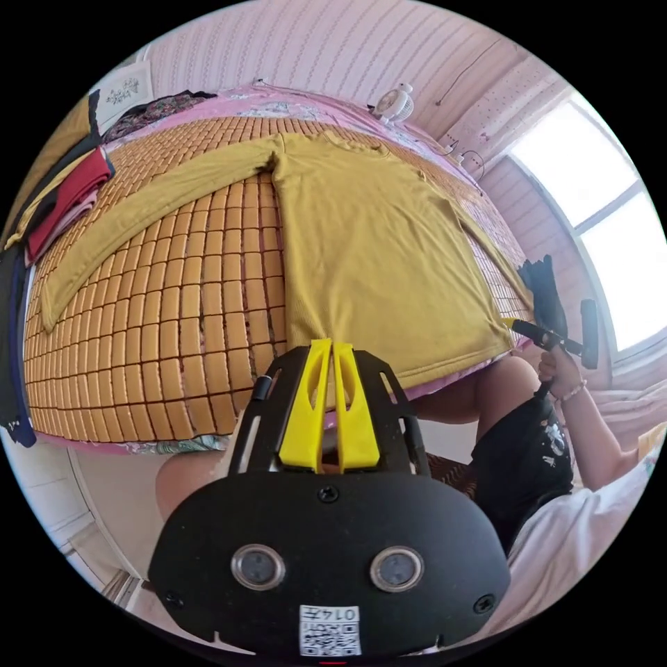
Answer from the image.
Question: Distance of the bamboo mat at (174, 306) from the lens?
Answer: 179 mm

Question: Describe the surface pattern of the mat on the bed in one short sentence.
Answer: The mat is made of small rectangular tan tiles laid out in a grid.

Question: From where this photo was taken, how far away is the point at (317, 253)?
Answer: 255 mm

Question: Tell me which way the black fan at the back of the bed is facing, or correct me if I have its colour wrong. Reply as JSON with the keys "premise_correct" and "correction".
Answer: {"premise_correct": false, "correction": "The fan at the back of the bed is white, not black."}

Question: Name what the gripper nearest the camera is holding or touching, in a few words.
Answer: The bottom of the yellow shirt

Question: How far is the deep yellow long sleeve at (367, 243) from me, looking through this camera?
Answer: 294 mm

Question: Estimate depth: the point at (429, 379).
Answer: 260 mm

